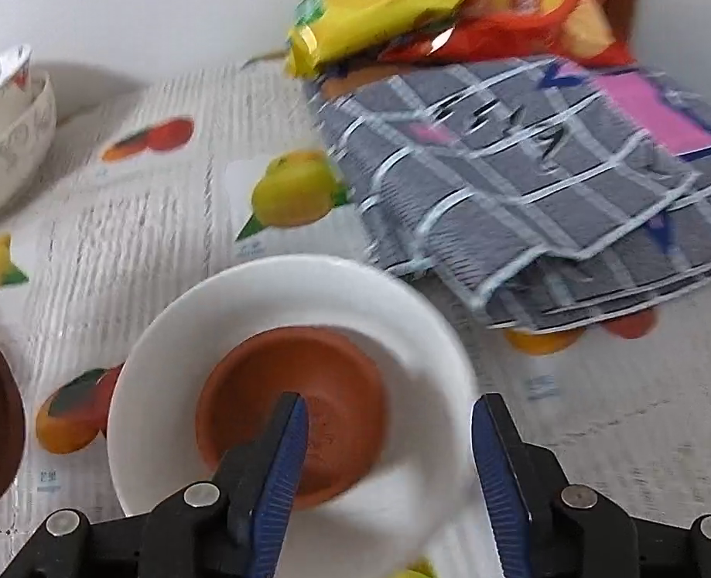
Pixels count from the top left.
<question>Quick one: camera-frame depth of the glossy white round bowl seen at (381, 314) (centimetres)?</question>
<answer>17.0 centimetres</answer>
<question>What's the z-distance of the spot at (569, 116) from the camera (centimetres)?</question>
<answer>25.8 centimetres</answer>
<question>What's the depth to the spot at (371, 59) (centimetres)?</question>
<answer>36.4 centimetres</answer>
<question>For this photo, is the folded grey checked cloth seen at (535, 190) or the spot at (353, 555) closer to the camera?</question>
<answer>the spot at (353, 555)</answer>
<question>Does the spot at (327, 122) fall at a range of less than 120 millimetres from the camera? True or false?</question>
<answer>false</answer>
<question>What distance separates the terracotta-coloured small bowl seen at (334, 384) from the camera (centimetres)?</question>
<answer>16.8 centimetres</answer>
